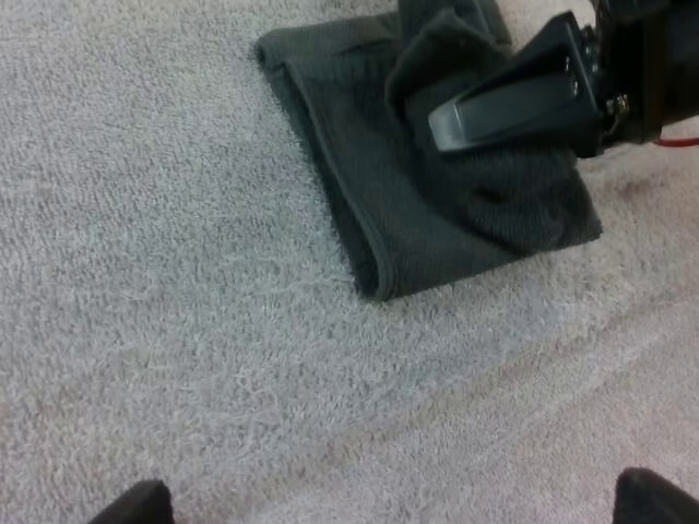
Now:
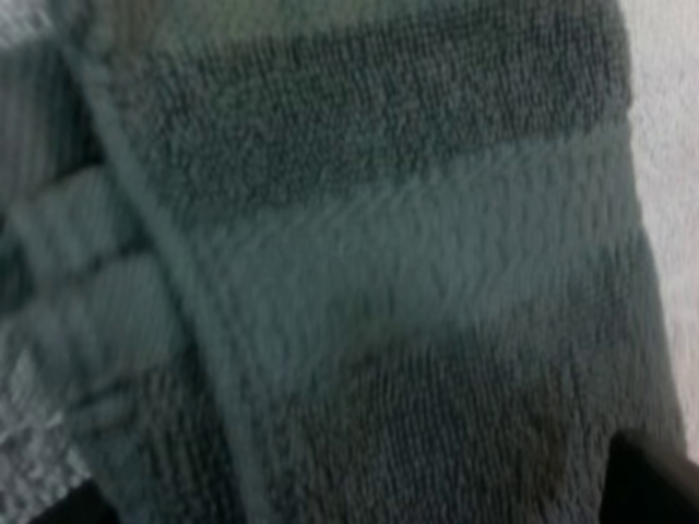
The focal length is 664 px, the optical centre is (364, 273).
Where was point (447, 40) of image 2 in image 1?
out of view
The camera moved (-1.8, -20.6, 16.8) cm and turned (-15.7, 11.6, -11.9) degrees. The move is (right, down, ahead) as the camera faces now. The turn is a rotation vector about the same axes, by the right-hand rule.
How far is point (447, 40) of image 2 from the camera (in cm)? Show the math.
In image 1: out of view, so can't triangulate
Estimated depth ≈ 12.6 cm
